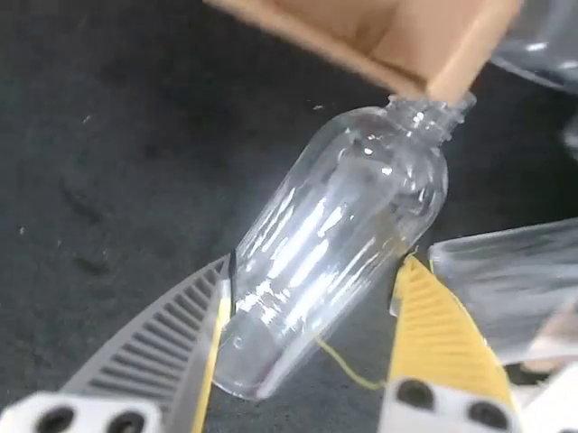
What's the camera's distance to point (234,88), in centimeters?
13 centimeters

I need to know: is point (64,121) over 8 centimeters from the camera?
yes

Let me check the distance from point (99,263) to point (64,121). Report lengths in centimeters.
5 centimeters

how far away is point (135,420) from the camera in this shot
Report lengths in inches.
3 inches

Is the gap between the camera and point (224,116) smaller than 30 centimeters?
yes

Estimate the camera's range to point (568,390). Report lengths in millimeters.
168 millimeters

